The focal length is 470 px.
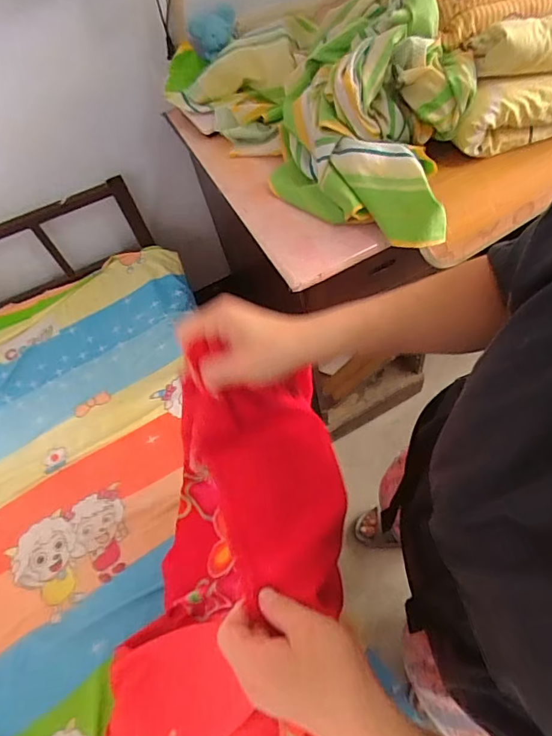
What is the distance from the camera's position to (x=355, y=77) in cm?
76.5

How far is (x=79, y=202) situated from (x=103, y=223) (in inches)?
3.60

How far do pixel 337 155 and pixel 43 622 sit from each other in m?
1.027

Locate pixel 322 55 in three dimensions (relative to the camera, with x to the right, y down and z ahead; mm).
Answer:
(89, -605, 867)

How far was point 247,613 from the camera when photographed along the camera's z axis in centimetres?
36.4

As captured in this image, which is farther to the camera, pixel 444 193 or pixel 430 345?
pixel 444 193

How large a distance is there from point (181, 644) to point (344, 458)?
35.74 inches

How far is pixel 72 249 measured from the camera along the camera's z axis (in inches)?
54.33

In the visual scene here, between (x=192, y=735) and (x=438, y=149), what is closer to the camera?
(x=192, y=735)

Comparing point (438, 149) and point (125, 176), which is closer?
point (438, 149)

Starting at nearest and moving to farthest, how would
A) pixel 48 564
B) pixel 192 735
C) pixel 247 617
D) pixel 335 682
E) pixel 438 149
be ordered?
pixel 335 682 < pixel 247 617 < pixel 192 735 < pixel 438 149 < pixel 48 564

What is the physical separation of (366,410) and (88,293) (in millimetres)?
948

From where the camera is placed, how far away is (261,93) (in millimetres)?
1075

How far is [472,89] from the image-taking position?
0.746 meters

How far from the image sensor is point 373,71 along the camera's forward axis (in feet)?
2.483

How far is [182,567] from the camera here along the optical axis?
86.5 cm

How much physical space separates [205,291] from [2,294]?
744 millimetres

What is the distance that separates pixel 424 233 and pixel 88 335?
0.947m

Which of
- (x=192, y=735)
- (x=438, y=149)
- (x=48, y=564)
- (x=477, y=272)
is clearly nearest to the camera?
(x=477, y=272)

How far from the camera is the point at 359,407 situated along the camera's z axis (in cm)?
154.7

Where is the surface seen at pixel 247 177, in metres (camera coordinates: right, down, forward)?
(-0.061, -0.416, 1.003)

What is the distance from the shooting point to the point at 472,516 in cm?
28.5

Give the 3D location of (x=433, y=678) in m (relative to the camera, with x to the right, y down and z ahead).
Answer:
(0.214, 0.415, 0.649)
